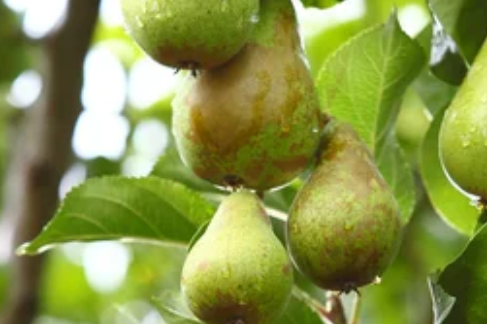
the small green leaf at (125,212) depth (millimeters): 954
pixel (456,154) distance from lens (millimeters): 840
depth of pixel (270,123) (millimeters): 823
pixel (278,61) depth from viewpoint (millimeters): 836
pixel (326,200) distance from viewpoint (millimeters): 818
